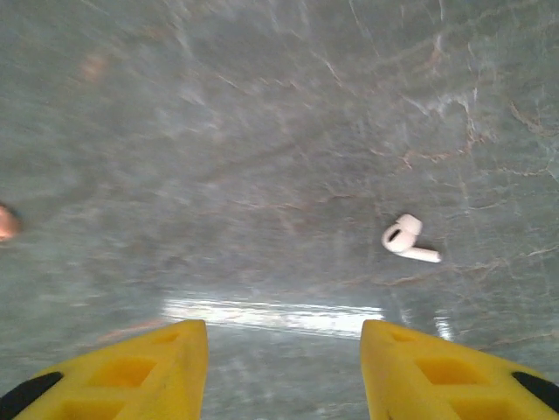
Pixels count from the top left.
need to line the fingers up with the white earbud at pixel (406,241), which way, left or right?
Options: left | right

right

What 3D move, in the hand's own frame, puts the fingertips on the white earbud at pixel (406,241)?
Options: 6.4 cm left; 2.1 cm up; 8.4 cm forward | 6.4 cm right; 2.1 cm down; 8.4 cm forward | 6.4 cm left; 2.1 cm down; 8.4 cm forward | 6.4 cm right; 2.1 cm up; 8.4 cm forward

6.4 cm right; 2.1 cm down; 8.4 cm forward

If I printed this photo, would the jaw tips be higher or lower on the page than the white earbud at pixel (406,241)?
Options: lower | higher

lower

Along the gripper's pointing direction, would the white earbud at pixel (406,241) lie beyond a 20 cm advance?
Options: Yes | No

No

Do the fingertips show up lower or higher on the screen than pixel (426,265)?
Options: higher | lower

lower

